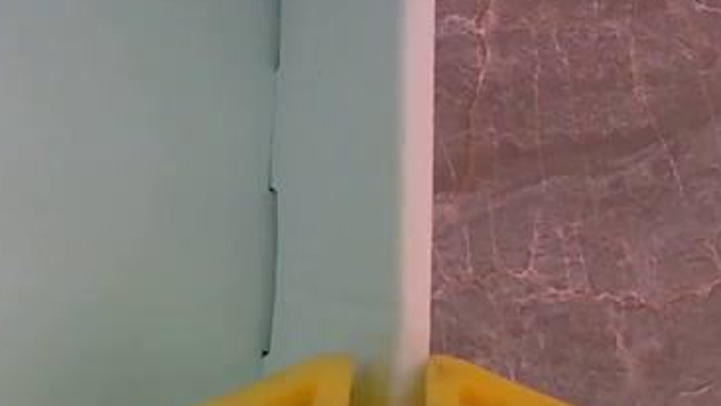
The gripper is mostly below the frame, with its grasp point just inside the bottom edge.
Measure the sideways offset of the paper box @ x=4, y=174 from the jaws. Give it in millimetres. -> left by 54mm
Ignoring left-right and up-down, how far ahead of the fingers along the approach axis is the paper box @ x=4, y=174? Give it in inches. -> approx. 0.9in
